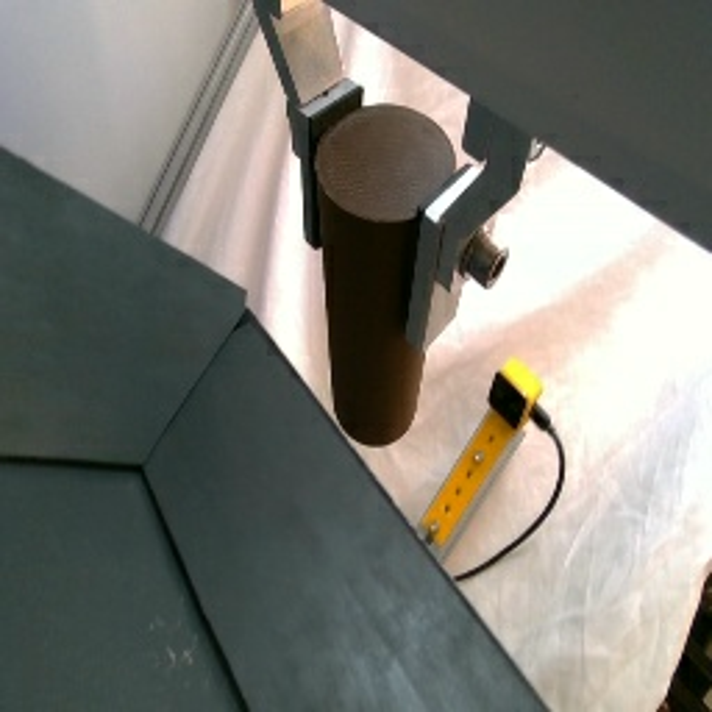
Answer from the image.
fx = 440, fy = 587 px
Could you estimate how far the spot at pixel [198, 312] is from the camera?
That's 0.57 m.
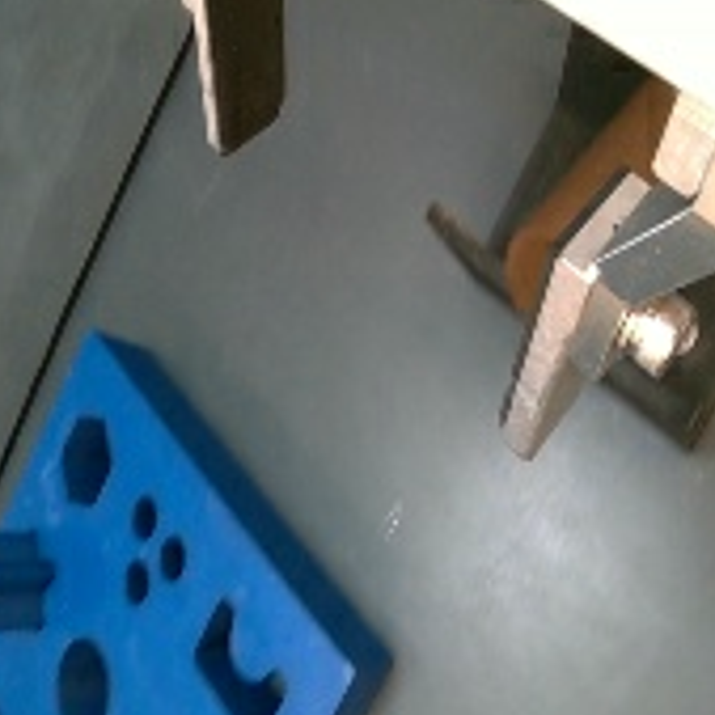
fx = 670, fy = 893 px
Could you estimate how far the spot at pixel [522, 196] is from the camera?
That's 0.34 m.
